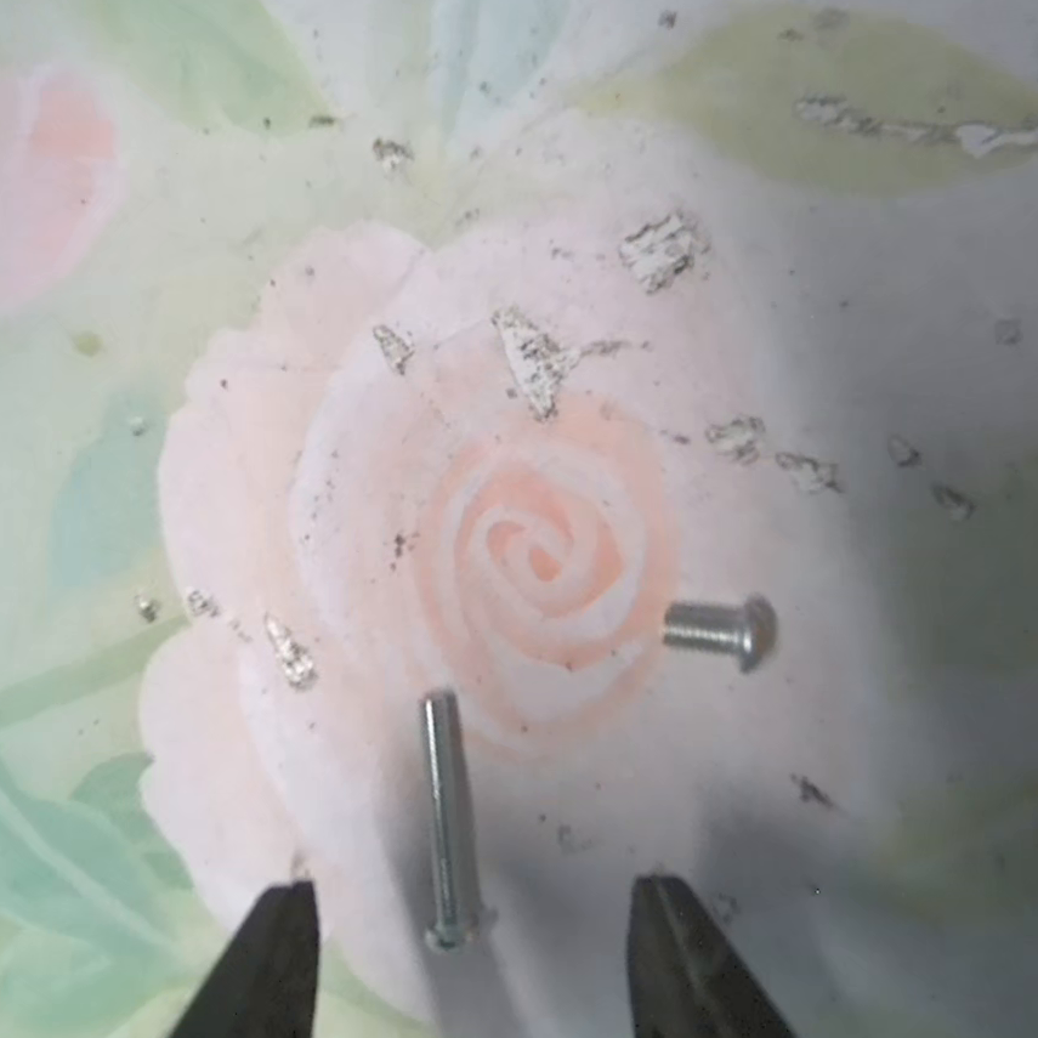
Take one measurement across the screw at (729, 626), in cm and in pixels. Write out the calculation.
Real span ≈ 1.6 cm
Opposite edges: (670, 606), (774, 642)
Apparent span = sqrt((774 - 670)^2 + (642 - 606)^2) = 110 px
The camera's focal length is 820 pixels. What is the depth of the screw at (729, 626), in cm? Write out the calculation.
Depth = focal length * real span / apparent span = 820 * 1.6 / 110 = 11.9 cm
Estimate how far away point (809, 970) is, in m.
0.116
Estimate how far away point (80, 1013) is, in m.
0.125
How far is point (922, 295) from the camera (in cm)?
11.9
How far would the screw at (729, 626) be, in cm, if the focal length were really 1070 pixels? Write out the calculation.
Depth = focal length * real span / apparent span = 1070 * 1.6 / 110 = 15.6 cm
